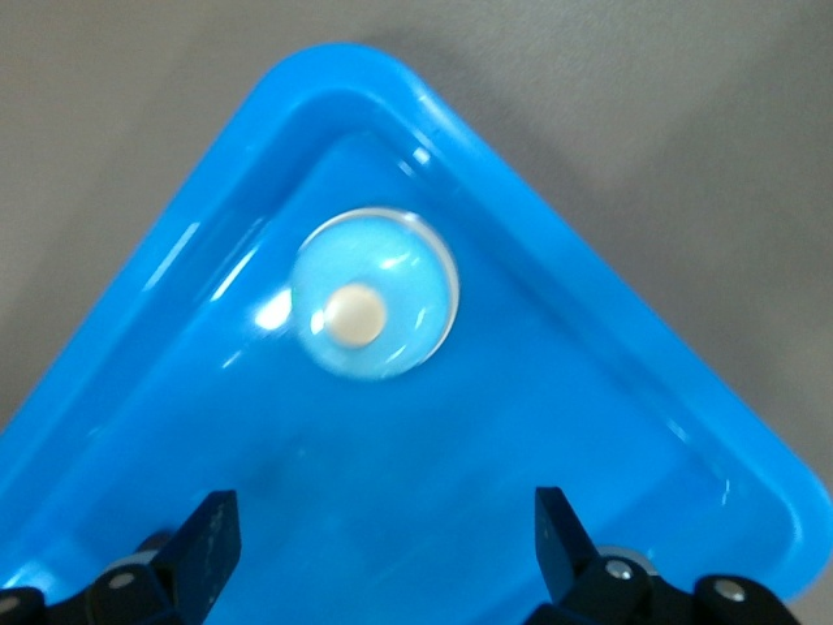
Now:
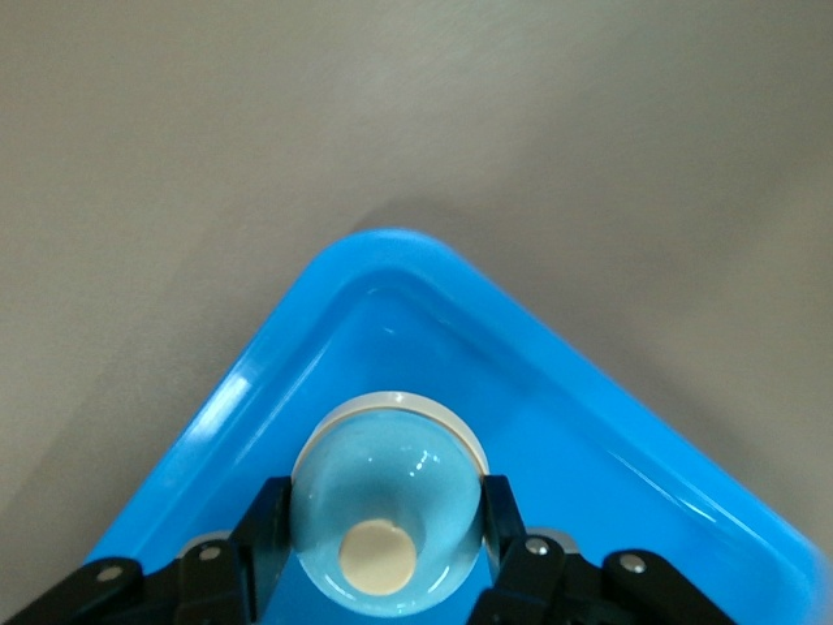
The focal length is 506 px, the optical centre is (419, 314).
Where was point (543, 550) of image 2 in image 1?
on the gripper
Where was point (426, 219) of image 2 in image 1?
[410, 57]
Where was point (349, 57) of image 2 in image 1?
out of view
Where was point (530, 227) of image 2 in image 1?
[530, 75]
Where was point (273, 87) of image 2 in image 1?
out of view
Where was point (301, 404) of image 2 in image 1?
[263, 257]
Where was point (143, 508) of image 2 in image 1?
[88, 333]
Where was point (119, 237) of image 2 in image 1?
[91, 57]
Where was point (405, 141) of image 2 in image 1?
out of view
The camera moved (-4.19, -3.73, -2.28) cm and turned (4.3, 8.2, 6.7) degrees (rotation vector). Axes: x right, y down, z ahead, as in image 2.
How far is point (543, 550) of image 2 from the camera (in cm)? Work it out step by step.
Same point in image 1: it moves with the camera, so can't triangulate
Estimated depth ~ 11.1 cm
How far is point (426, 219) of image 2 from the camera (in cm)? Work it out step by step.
Same point in image 1: (410, 57)
Lens distortion: small
Without the rotation = (410, 57) rotated by (-4.3, -8.2, -6.7) degrees = (311, 106)
Shift in x = 311 - 426 = -115 px
Pixels from centre = 311 - 419 = -108 px
Depth = (focal length * move right - pixels from centre * move ahead) / shift = (506 * (-4.19) - (-108) * (-2.28)) / (-115) = (-2120.14 - 246.24) / (-115) = -2366.38 / (-115) = 20.6 cm
